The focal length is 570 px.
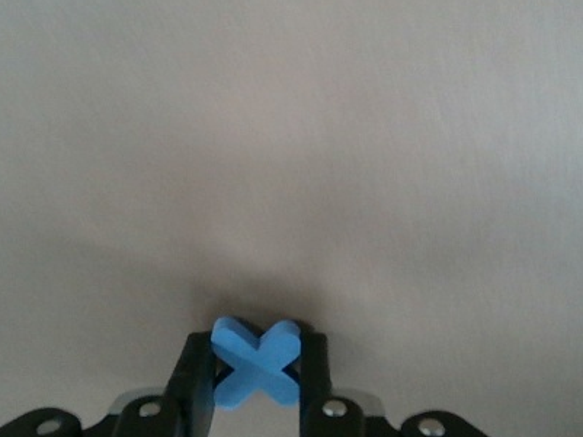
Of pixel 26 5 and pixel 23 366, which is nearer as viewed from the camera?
pixel 26 5

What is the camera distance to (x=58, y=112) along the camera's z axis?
14.5 cm

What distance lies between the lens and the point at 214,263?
156 mm

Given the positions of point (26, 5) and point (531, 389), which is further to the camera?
point (531, 389)

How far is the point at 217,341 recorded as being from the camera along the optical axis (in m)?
0.152

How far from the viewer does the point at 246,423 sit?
169mm

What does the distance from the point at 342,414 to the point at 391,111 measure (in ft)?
0.246

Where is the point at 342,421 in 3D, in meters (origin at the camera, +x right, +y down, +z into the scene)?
(0.010, 0.041, 0.118)

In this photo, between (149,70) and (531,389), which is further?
(531,389)

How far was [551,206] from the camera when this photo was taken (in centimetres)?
15.3

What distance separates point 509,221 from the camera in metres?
0.154

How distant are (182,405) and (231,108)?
7.3 centimetres

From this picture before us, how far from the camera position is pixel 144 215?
0.500ft

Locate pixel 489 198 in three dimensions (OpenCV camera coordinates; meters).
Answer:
(0.053, -0.006, 0.152)

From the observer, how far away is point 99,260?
0.511 ft

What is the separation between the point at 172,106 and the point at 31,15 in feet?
0.138

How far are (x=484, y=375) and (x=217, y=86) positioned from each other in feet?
0.365

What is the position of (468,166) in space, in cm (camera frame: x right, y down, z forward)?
(4.7, -1.4, 15.0)

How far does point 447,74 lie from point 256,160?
0.178ft

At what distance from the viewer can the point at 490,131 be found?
14.7 centimetres

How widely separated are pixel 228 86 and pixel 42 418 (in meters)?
0.086
